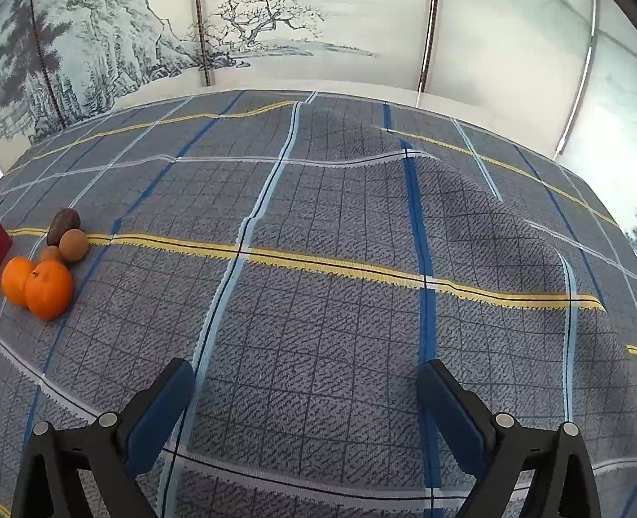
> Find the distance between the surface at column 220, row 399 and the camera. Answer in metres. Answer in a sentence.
The surface at column 220, row 399 is at a depth of 0.100 metres.
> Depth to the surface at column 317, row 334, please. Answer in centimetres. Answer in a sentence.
The range from the camera to the surface at column 317, row 334 is 12.2 centimetres.
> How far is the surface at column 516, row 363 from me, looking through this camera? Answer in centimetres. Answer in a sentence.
Measured from the camera, the surface at column 516, row 363 is 11.3 centimetres away.
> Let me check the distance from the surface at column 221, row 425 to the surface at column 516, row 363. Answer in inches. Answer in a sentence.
Going straight from the surface at column 221, row 425 to the surface at column 516, row 363 covers 5.8 inches.
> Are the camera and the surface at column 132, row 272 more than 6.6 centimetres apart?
yes
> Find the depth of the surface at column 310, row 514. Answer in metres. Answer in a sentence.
The estimated depth of the surface at column 310, row 514 from the camera is 0.071 metres.
